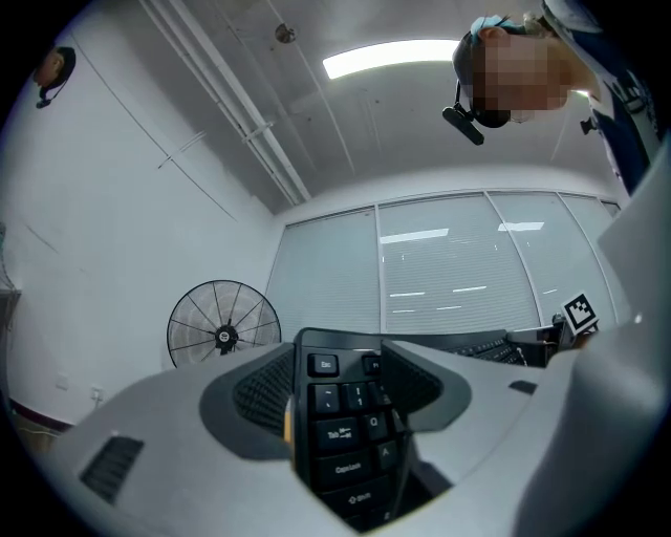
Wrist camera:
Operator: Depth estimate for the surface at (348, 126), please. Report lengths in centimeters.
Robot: About 153.0 centimeters
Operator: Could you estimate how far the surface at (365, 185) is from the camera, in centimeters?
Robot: About 149.9 centimeters
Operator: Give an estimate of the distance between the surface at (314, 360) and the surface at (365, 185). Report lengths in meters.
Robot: About 1.712 meters
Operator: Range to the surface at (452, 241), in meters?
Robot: About 0.979 meters
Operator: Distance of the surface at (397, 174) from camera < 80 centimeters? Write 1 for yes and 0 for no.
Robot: 0
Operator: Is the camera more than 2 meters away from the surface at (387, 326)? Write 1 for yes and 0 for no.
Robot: 0
